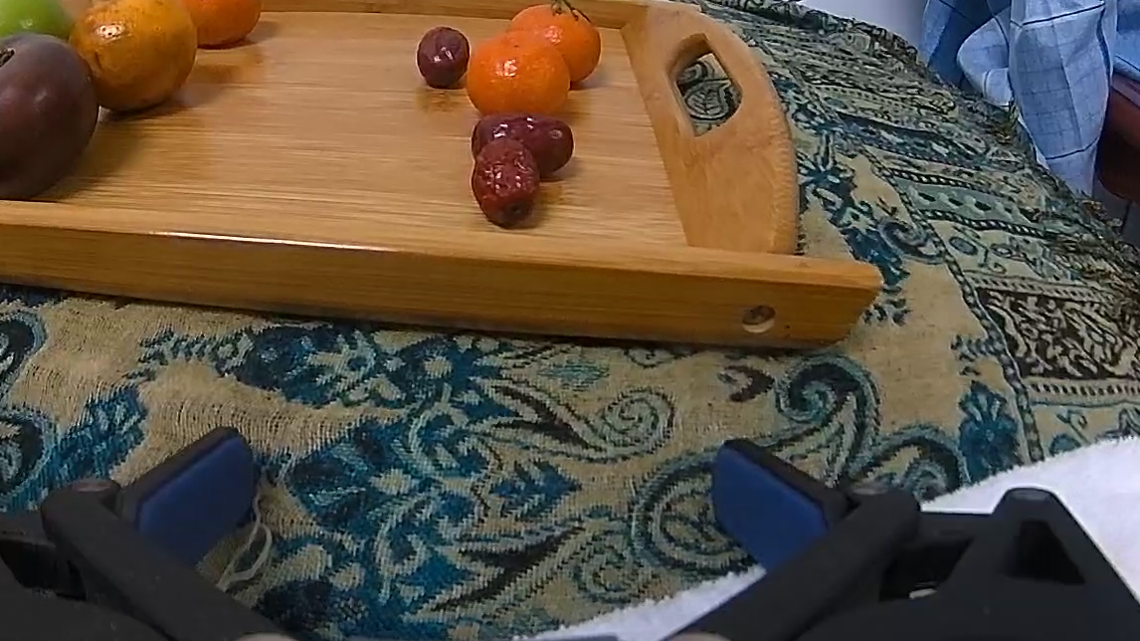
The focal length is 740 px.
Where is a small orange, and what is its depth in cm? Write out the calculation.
Pixel: (512, 75)
Edge pixels: (466, 73), (568, 73)
Size in the image = 568 - 466 = 102 px
Physical size ≈ 3.6 cm
Depth = focal length * physical size / size in the image = 740 * 3.6 / 102 = 26.1 cm
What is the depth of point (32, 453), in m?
0.148
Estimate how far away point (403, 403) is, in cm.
16.7
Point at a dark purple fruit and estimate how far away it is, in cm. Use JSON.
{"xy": [9, 119], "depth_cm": 19.0}
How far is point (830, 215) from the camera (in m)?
0.242
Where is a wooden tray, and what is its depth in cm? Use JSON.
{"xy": [302, 177], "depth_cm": 23.0}
